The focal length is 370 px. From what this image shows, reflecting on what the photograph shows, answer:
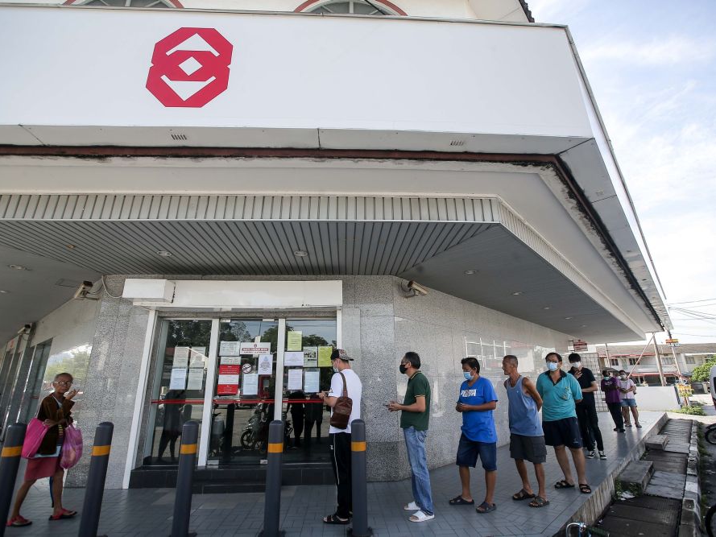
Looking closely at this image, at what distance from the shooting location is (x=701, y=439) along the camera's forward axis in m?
11.0

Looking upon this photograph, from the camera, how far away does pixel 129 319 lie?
618cm

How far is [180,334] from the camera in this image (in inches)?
252

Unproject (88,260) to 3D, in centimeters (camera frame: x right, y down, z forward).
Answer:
(-418, -12, 579)

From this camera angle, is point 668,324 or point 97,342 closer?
point 97,342

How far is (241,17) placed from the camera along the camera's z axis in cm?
391

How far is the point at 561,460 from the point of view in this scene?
15.7 ft

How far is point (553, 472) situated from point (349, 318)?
4.06m

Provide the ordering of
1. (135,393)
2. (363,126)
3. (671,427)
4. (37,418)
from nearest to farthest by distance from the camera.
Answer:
(363,126) → (37,418) → (135,393) → (671,427)

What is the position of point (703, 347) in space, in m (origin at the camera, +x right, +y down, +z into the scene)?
(47.82, 10.92, 50.57)

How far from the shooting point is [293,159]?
389 cm

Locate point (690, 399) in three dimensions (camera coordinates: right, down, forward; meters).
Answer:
(21.32, 8.41, 23.42)

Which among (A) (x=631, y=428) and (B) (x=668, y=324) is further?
(B) (x=668, y=324)

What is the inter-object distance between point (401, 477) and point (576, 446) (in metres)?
2.52

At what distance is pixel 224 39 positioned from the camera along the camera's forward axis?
3.86 meters

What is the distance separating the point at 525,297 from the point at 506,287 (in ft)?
4.38

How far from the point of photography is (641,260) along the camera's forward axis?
6957mm

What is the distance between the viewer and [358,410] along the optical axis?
413 cm

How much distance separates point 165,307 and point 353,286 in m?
3.06

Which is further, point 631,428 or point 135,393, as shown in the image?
point 631,428

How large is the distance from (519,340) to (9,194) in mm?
11537

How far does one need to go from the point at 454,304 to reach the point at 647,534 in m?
4.64

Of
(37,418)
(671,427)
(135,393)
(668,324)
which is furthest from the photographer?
(668,324)
